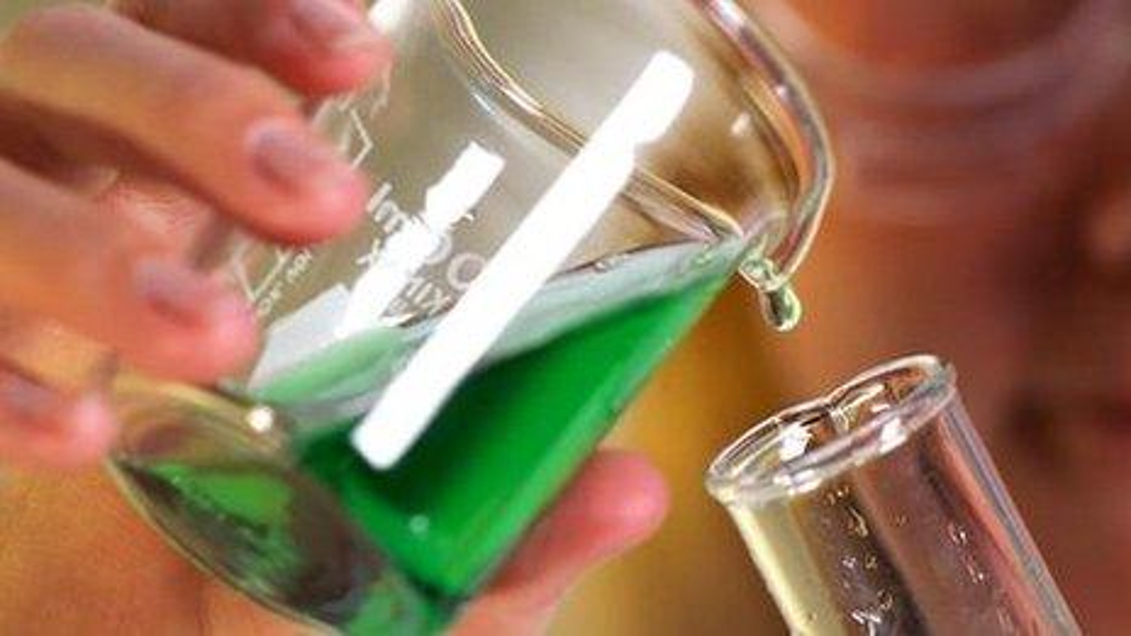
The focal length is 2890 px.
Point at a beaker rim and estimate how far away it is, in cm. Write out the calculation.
Position in the image: (837, 452)
Endpoints: (710, 491), (954, 374)
Apparent size = sqrt((954 - 710)^2 + (491 - 374)^2) = 271 px
Actual size ≈ 3.0 cm
Distance from the camera = focal length * actual size / apparent size = 2890 * 3.0 / 271 = 32.0 cm
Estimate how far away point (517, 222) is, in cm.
28.7
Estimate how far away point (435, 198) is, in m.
0.291
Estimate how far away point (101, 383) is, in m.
0.296
